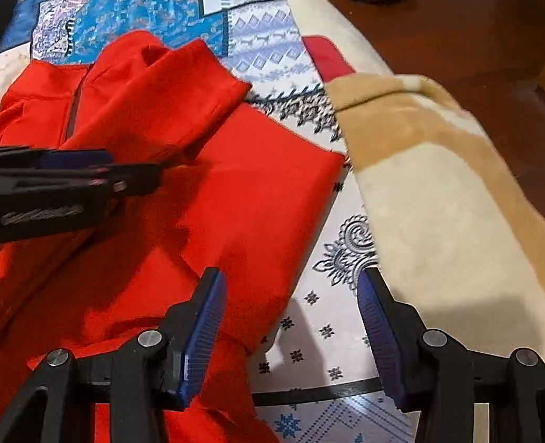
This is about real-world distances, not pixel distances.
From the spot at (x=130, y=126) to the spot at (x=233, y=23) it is 22.8 centimetres.
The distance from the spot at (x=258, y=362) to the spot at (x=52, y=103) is 32.5 centimetres.
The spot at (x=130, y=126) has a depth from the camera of 22.5 centimetres.
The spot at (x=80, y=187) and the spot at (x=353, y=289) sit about 14.0 centimetres from each other.
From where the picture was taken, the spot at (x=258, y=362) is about 16.5 centimetres away.
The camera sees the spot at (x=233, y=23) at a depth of 35.4 centimetres.
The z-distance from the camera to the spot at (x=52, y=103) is 27.4 centimetres.
